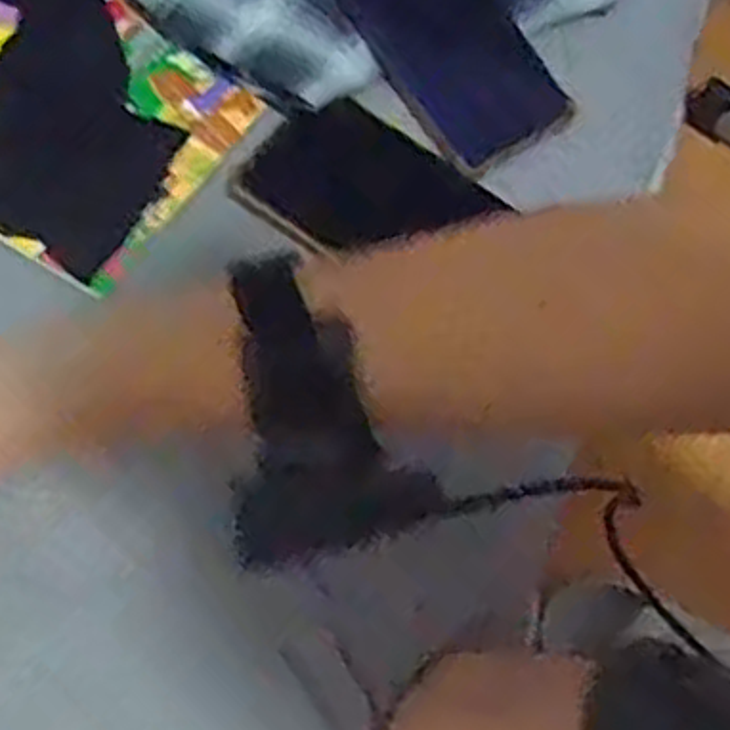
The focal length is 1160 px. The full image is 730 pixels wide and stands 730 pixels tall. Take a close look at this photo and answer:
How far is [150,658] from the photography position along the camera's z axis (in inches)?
18.17

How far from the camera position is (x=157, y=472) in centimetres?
47.1

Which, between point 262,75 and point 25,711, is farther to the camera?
point 262,75

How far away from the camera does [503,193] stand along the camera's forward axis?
57.4 cm

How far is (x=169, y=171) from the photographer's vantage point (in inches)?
21.82

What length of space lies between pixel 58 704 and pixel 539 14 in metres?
0.409

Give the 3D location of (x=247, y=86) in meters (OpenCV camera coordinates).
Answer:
(-0.059, -0.139, 0.575)

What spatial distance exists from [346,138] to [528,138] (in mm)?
92

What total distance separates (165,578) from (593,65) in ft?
1.168

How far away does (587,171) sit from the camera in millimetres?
612

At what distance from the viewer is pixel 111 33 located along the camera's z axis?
57.5 centimetres

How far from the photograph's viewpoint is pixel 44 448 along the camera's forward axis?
0.463 meters

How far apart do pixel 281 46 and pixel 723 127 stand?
2.124 feet

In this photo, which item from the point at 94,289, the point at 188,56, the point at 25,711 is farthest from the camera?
the point at 188,56

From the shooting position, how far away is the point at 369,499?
391 millimetres

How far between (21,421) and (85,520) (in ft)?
0.156

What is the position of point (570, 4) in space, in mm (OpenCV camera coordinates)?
(108, -190, 614)

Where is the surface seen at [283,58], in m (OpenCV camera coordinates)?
(-0.040, -0.151, 0.566)

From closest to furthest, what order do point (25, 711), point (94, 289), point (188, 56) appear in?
1. point (25, 711)
2. point (94, 289)
3. point (188, 56)

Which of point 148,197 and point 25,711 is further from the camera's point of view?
point 148,197

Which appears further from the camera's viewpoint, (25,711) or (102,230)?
(102,230)

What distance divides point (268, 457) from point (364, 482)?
1.30 inches

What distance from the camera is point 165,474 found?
0.471 meters
